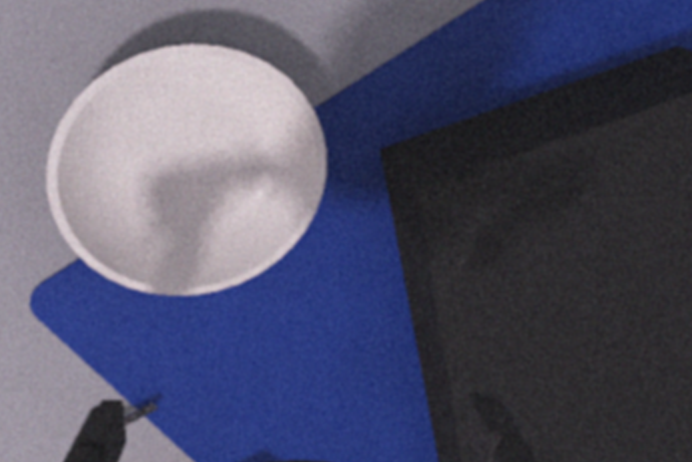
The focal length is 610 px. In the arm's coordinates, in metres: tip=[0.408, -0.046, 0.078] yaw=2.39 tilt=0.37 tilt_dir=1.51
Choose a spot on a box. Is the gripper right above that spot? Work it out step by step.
Box: pixel (574, 272)
Where the gripper would land: (245, 266)
Error right in the picture ≈ 0.122 m
Error up in the picture ≈ -0.003 m
Picture right, in the arm's axes = (cos(yaw), sin(yaw)) = (cos(2.39), sin(2.39)) = (-0.731, 0.683)
Picture up, in the arm's axes = (-sin(yaw), cos(yaw)) = (-0.683, -0.731)
Move = error right × picture right + error up × picture up = 0.122 × (-0.731, 0.683) + (-0.003) × (-0.683, -0.731) = (-0.087, 0.086) m
New position = tip + move = (0.408, -0.046) + (-0.087, 0.086) = (0.321, 0.040) m
Distance to move = √((-0.087)² + 0.086²) = 0.122 m
Lined up (within 0.02 m)? 0.122 ≥ 0.02, so no
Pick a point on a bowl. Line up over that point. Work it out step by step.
Bowl: pixel (187, 169)
Where the gripper would land: (245, 266)
Error right in the picture ≈ -0.019 m
Error up in the picture ≈ 0.048 m
Picture right, in the arm's axes = (cos(yaw), sin(yaw)) = (cos(2.39), sin(2.39)) = (-0.731, 0.683)
Picture up, in the arm's axes = (-sin(yaw), cos(yaw)) = (-0.683, -0.731)
Move = error right × picture right + error up × picture up = -0.019 × (-0.731, 0.683) + 0.048 × (-0.683, -0.731) = (-0.019, -0.048) m
New position = tip + move = (0.408, -0.046) + (-0.019, -0.048) = (0.389, -0.094) m
Distance to move = √((-0.019)² + (-0.048)²) = 0.052 m
Already lined up (within 0.02 m)? 0.052 ≥ 0.02, so no
